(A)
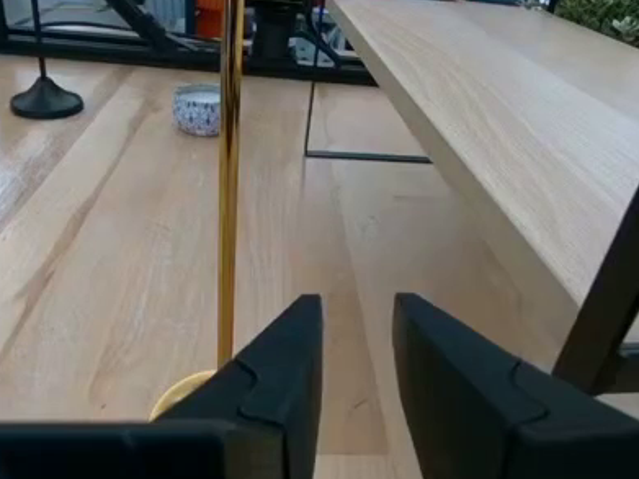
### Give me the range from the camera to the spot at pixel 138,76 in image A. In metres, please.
approximately 0.646 m

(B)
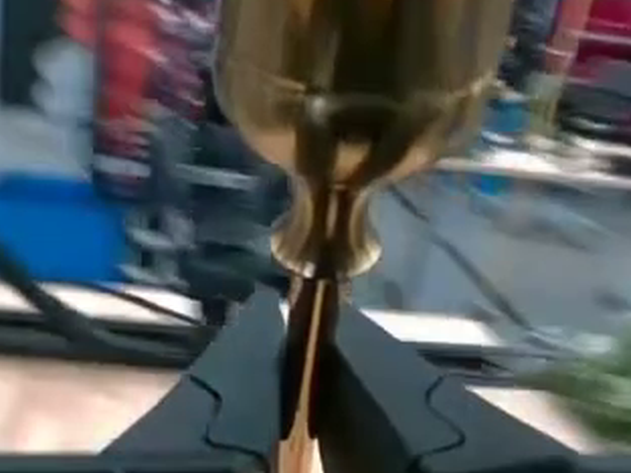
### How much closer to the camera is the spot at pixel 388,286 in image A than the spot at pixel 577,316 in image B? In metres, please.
2.709 m

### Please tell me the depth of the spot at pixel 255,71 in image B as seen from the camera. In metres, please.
approximately 0.080 m

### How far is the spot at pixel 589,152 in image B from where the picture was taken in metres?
approximately 2.716 m

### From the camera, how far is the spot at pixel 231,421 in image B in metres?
approximately 0.064 m

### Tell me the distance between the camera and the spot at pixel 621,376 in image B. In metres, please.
approximately 0.499 m

